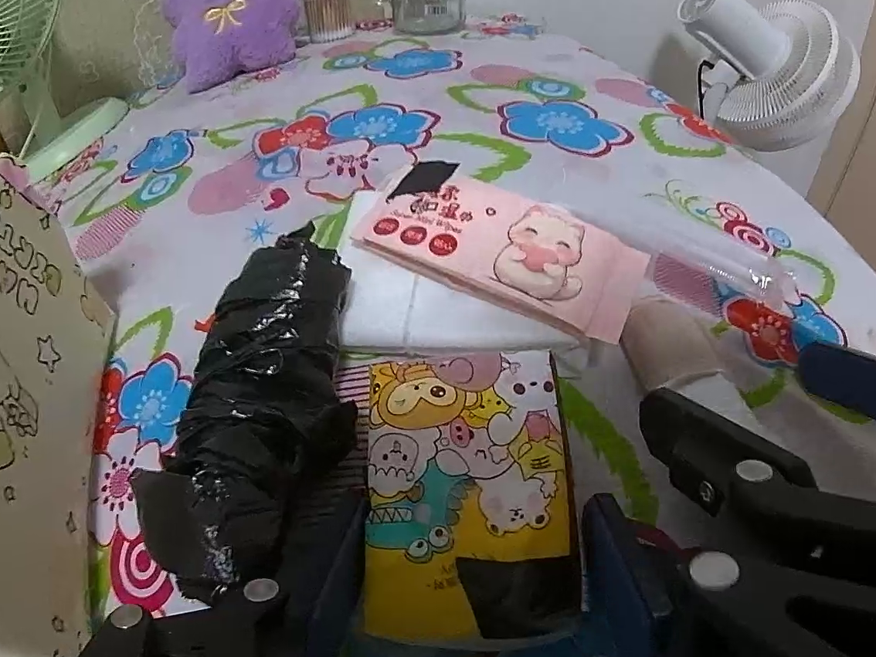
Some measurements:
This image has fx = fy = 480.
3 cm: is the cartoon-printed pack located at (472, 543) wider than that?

yep

